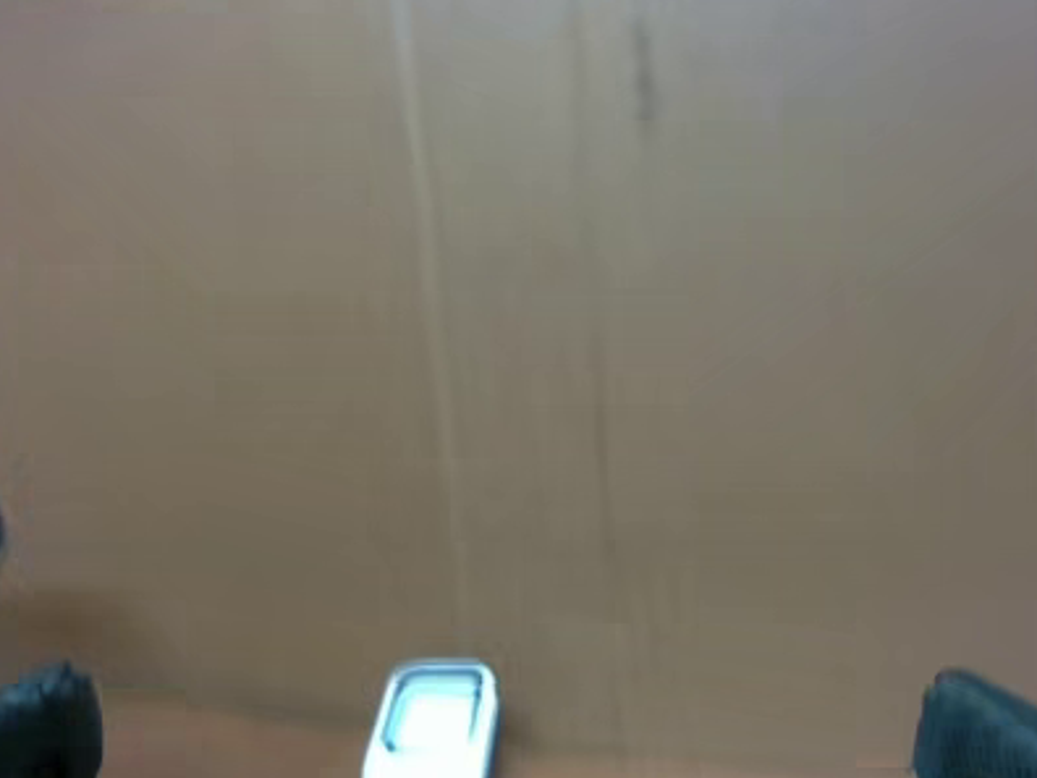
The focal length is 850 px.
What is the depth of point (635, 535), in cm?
68.3
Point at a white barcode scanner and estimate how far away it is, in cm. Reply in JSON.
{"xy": [436, 719], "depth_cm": 65.7}
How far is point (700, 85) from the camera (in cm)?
61.0
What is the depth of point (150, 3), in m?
0.767
